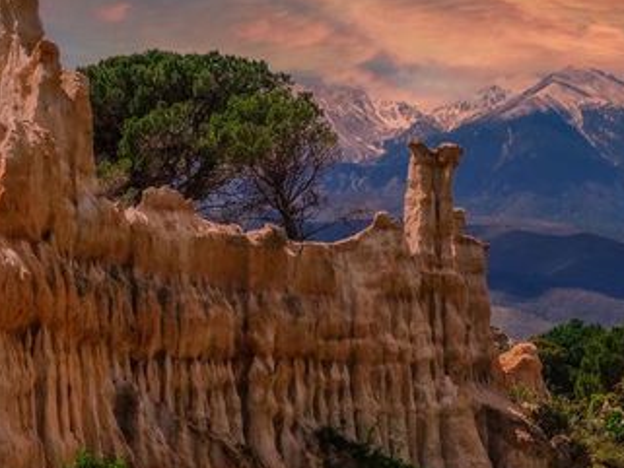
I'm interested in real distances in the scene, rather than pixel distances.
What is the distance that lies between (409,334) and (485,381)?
6682 mm

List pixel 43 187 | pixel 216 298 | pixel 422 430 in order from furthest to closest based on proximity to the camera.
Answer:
pixel 422 430
pixel 216 298
pixel 43 187

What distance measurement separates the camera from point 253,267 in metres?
58.8

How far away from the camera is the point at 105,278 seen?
49994 mm

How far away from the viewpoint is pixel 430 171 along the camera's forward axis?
71.6 meters

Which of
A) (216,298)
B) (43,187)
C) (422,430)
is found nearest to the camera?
(43,187)

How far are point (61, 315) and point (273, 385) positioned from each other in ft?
44.2

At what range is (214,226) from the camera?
58.4 meters

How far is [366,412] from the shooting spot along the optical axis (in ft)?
209

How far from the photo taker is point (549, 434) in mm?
78051

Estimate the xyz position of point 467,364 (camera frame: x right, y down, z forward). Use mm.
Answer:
(6537, 5481, 70519)

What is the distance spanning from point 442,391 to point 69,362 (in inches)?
963

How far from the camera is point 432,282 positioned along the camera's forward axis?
2757 inches

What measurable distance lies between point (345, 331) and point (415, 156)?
12067mm

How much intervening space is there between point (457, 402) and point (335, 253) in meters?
8.80

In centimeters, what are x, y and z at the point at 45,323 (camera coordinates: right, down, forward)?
(-706, 236, 4576)

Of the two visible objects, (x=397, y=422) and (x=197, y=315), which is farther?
(x=397, y=422)

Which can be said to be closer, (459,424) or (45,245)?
(45,245)

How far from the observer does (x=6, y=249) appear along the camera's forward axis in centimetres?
4472

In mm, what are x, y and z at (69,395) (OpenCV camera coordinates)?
(-6506, 4324, 46324)

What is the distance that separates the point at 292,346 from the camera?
197 ft

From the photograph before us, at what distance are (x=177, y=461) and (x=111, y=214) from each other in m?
7.62

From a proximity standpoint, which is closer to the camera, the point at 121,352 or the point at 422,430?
the point at 121,352
